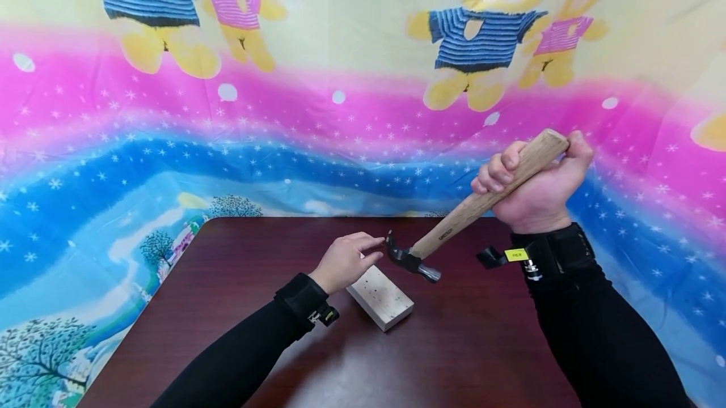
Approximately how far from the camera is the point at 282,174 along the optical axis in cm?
72.1

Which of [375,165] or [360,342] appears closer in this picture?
[360,342]

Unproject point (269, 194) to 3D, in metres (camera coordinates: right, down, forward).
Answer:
(-0.260, -0.031, 0.745)

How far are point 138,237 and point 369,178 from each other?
549 millimetres

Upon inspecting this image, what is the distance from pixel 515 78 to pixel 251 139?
605 millimetres

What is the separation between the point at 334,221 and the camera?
84.5 centimetres

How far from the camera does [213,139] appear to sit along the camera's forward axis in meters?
0.618

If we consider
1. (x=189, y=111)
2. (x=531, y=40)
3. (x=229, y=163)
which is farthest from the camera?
(x=229, y=163)

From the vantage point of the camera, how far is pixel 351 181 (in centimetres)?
70.6

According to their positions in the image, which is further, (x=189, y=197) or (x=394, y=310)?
(x=189, y=197)

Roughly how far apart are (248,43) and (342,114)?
214 mm

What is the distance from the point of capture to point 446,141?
0.654 metres

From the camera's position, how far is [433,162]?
2.260 ft

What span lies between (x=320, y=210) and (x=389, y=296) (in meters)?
0.362

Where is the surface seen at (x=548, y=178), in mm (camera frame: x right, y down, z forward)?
(204, -32, 293)

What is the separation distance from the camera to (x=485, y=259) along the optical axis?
339 millimetres

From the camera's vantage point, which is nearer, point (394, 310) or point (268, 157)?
point (394, 310)

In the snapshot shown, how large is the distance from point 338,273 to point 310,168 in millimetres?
391

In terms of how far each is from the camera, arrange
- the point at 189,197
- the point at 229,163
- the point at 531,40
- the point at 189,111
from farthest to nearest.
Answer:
the point at 189,197 → the point at 229,163 → the point at 189,111 → the point at 531,40

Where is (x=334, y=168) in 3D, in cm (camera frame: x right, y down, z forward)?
(-7.1, -10.0, 67.2)

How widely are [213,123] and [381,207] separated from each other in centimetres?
47.7

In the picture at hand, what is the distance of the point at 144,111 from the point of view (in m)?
0.580

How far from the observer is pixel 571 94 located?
0.597 meters
